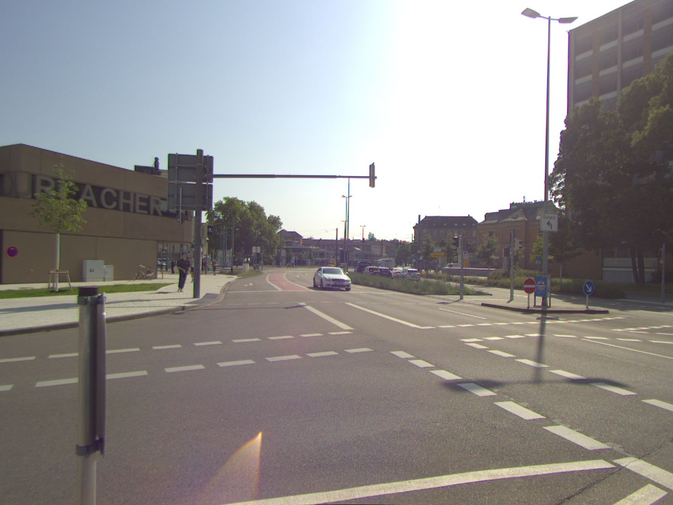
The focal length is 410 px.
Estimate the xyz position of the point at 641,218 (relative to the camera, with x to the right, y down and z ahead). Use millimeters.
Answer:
(22395, -2374, 29591)

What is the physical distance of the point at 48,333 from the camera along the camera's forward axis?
843 centimetres

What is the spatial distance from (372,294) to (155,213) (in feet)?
67.6

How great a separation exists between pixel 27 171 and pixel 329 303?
20.8 metres

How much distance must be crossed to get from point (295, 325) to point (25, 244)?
2232 centimetres

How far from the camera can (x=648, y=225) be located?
3114 cm

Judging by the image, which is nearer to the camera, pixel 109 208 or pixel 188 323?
pixel 188 323

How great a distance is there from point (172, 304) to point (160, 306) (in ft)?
2.10

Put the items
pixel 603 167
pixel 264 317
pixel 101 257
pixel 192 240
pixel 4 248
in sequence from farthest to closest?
pixel 603 167 → pixel 101 257 → pixel 4 248 → pixel 192 240 → pixel 264 317

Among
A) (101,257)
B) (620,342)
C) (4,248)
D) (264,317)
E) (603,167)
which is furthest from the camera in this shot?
(603,167)

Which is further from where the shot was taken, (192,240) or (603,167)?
(603,167)

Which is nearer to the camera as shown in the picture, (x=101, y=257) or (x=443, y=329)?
(x=443, y=329)

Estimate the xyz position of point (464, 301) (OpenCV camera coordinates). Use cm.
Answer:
(542, 201, 1727)

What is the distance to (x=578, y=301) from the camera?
57.5ft

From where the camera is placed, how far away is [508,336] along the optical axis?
8.66m

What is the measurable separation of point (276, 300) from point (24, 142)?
19.1 meters

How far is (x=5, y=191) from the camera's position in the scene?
24073 mm

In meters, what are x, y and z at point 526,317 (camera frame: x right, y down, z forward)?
(5.85, 1.91, 12.52)

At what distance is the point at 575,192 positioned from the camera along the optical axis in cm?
3431

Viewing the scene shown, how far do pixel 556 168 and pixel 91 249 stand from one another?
38.0m

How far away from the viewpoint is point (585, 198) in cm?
3480

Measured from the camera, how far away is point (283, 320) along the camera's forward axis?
10241 millimetres

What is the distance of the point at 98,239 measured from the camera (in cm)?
2788
